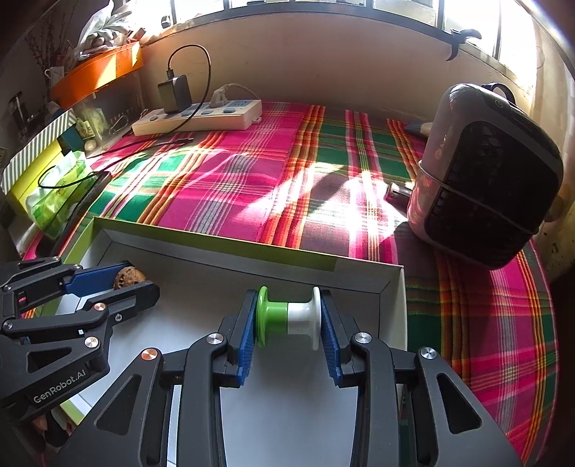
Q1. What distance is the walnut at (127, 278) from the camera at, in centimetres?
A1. 11.8 centimetres

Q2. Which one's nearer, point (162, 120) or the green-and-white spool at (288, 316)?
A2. The green-and-white spool at (288, 316)

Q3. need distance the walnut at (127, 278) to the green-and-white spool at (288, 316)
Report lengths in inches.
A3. 4.3 inches

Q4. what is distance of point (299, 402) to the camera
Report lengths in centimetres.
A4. 9.7 centimetres

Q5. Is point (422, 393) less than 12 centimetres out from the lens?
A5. Yes

